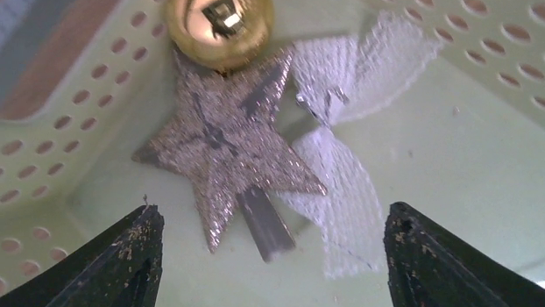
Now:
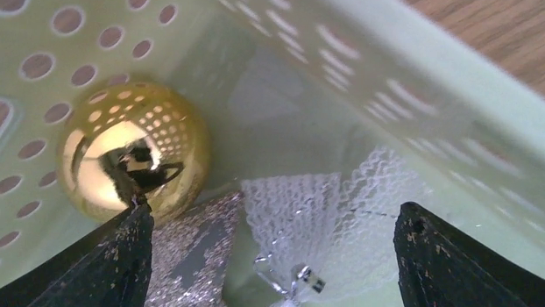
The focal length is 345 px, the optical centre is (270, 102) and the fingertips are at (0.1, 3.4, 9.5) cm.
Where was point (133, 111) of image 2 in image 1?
out of view
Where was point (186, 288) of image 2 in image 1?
[251, 115]
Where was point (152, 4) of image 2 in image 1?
out of view
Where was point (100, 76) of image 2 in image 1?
out of view
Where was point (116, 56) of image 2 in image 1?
out of view
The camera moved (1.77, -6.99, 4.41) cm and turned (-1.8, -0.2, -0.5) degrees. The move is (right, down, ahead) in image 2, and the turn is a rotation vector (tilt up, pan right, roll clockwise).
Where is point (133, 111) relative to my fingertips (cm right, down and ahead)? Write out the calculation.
In image 1: out of view, so can't triangulate
Depth by eye ≈ 10.5 cm
Right of the camera = (x - centre x) × depth / focal length = (133 - 270) × 10.5 / 345 = -4.2 cm
Down from the camera = (y - centre y) × depth / focal length = (111 - 102) × 10.5 / 345 = 0.3 cm
From the fingertips = (right, down, depth) - fingertips = (-4.2, 0.3, 10.5) - (0.1, 3.4, 9.5) = (-4.3, -3.1, 1.0) cm
Between the fingers? no
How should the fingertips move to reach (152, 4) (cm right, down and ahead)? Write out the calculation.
In image 1: out of view, so can't triangulate
Depth by eye ≈ 10.9 cm
Right of the camera = (x - centre x) × depth / focal length = (152 - 270) × 10.9 / 345 = -3.7 cm
Down from the camera = (y - centre y) × depth / focal length = (4 - 102) × 10.9 / 345 = -3.1 cm
From the fingertips = (right, down, depth) - fingertips = (-3.7, -3.1, 10.9) - (0.1, 3.4, 9.5) = (-3.8, -6.5, 1.4) cm
Between the fingers? no
